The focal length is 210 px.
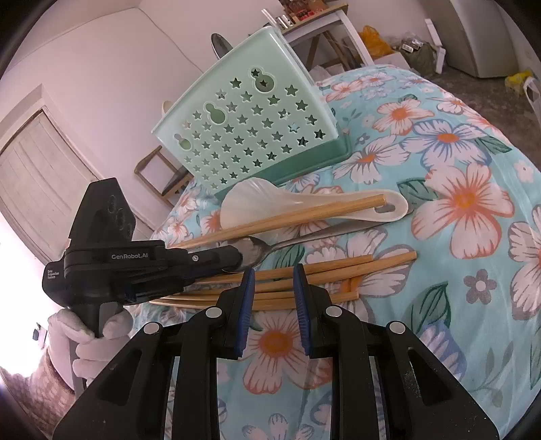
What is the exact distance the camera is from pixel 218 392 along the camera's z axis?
0.095 metres

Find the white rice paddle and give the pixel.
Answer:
[304, 203]

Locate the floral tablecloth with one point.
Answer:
[456, 196]

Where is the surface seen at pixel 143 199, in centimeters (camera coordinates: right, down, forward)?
(-105.4, -18.0, 140.2)

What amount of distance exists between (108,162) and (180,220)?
1477 mm

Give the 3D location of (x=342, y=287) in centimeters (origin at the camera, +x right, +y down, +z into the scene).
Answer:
(3.6, 3.5, 10.4)

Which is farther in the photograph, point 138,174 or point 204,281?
point 138,174

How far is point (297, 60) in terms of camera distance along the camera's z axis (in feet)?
0.445

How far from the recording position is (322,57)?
1.375 m

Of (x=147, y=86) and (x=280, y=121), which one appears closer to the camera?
(x=280, y=121)

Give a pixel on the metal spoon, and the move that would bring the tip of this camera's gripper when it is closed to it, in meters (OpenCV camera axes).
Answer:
(257, 252), offset (-0.016, -0.013, 0.035)

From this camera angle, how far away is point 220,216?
8.10 inches

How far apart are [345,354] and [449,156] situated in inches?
5.44

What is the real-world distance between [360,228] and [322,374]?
0.086 metres

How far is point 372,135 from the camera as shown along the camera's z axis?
0.170 meters

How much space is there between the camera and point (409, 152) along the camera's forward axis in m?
0.125

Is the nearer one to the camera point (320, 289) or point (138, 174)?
point (320, 289)

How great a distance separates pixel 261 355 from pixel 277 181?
168 mm

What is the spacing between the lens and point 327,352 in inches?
2.49

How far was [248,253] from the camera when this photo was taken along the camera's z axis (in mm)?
168
